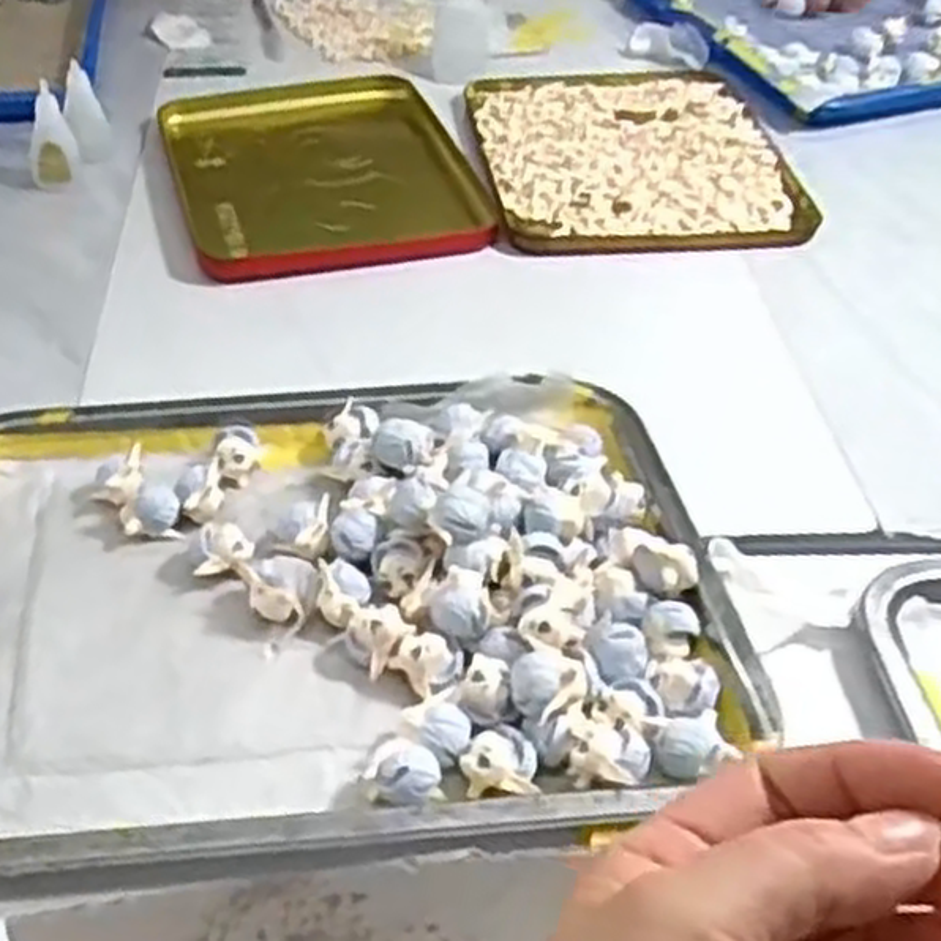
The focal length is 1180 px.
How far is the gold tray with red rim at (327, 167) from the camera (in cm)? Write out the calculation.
Edges: (180, 210), (476, 171)
Actual size ≈ 21.5 cm
Apparent size = √((476 − 180)² + (210 − 171)²) = 299 px
Distance from the camera = focal length × actual size / apparent size = 1180 × 21.5 / 299 = 84.8 cm
